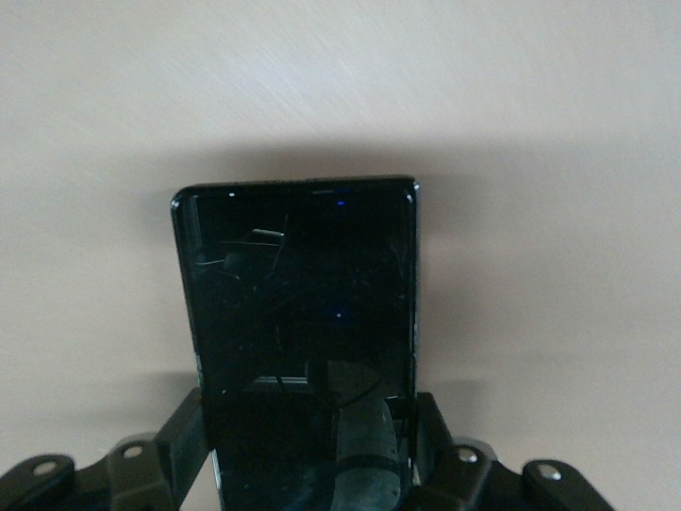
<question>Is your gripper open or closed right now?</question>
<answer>Your question has a mixed answer: my jaws are partly open, with an object filling the gap between them.</answer>
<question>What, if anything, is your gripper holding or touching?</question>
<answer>A black phone</answer>
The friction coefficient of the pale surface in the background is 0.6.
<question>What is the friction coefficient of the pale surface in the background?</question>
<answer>The pale surface has a friction coefficient of 0.6.</answer>
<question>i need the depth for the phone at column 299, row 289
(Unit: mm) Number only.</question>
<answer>123</answer>
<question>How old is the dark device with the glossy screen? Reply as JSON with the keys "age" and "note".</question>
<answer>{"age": null, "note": "The photo can't show how old the device is."}</answer>
